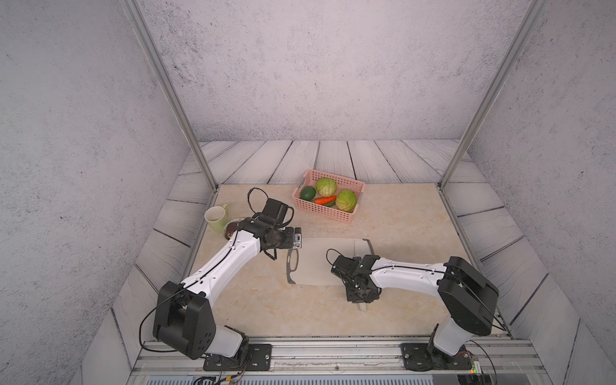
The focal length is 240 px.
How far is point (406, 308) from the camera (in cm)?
84.5
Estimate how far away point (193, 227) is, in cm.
109.0
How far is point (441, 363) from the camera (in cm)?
64.6
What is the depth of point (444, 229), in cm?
106.3
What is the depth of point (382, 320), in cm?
81.9
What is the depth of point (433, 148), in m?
1.11
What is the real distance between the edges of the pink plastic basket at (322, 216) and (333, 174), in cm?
23.0
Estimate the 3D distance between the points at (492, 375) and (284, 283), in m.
0.69
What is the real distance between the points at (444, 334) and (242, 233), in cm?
54.3
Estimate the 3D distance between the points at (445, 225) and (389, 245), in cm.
28.8
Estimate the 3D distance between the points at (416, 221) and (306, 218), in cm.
49.7
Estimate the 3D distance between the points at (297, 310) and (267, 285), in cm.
15.0
